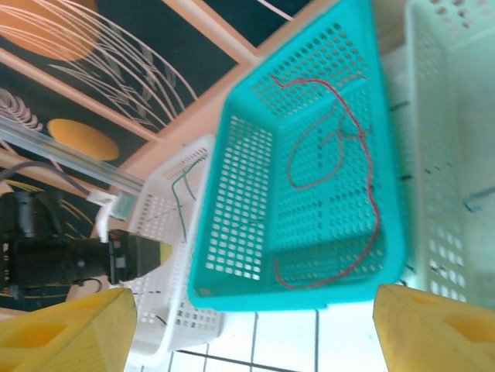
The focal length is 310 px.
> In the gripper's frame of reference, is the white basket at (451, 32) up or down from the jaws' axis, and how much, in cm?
up 7.7
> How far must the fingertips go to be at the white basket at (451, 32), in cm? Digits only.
37.8
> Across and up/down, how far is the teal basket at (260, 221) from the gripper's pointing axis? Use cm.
right 1.6; down 17.1
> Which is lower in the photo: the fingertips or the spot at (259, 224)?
the fingertips
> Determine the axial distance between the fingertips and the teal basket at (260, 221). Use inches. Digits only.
12.4
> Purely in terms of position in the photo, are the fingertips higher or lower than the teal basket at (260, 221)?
lower
